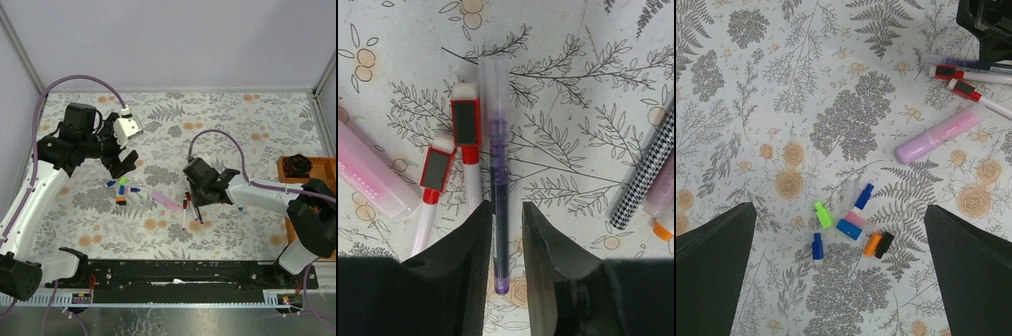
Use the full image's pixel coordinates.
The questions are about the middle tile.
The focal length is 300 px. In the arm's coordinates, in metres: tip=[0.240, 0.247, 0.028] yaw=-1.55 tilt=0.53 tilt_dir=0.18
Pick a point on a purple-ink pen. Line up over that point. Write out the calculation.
Purple-ink pen: pixel (498, 175)
Spot straight below the gripper: (510, 192)
Offset right in the image ≈ -0.006 m
Offset up in the image ≈ 0.011 m
Image right, in the arm's axes = (cos(yaw), sin(yaw)) = (cos(-1.55), sin(-1.55)) = (0.021, -1.000)
Image up, in the arm's axes = (-sin(yaw), cos(yaw)) = (1.000, 0.021)
Move = offset right * image right + offset up * image up = -0.006 * (0.021, -1.000) + 0.011 * (1.000, 0.021) = (0.011, 0.006) m
Target = tip + move = (0.240, 0.247) + (0.011, 0.006) = (0.251, 0.253) m
Distance to move = sqrt(0.011^2 + 0.006^2) = 0.013 m
Lined up already (within 0.02 m)? 0.013 < 0.02, so yes
